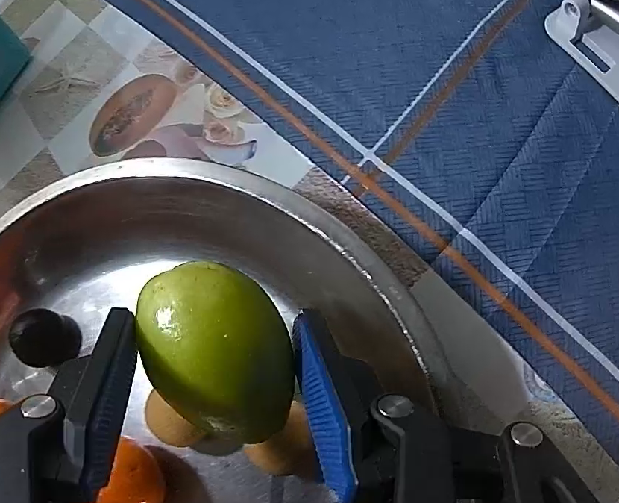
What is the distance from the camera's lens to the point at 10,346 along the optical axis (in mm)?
181

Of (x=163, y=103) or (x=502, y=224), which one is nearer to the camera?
(x=502, y=224)

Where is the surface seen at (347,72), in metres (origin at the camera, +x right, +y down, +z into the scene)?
(0.020, -0.081, 0.199)

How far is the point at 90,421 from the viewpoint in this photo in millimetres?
72

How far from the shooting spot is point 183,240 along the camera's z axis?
0.580 feet

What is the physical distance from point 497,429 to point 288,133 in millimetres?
147

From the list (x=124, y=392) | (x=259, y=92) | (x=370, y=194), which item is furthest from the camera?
(x=259, y=92)

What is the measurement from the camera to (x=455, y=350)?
15.6 cm

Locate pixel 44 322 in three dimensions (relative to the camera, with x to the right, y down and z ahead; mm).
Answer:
(-109, 32, 167)

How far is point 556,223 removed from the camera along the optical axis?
163 mm

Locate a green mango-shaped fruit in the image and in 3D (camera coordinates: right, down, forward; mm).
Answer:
(217, 351), at (-21, 24, 104)

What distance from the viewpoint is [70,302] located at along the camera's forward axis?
185 mm

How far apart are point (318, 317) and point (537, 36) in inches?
7.07

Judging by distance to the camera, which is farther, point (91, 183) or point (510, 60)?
point (510, 60)

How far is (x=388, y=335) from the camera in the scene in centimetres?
13.6

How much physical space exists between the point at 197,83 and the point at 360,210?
10.4 cm

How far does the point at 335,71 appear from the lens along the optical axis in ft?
0.655

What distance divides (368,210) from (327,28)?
0.325 ft
